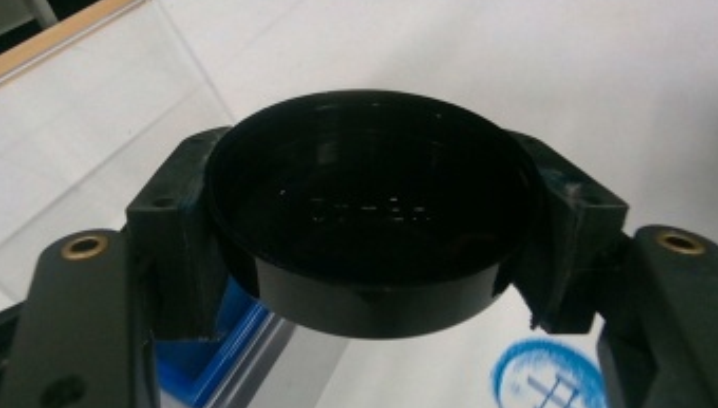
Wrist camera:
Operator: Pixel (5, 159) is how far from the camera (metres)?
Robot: 0.278 metres
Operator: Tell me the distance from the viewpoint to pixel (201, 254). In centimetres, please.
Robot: 8.0 centimetres
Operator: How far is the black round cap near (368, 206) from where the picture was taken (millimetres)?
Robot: 109 millimetres
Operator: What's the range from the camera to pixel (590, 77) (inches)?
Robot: 12.2 inches
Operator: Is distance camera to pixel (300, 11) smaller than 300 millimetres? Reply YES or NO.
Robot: NO
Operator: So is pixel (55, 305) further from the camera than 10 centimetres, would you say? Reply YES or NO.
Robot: NO
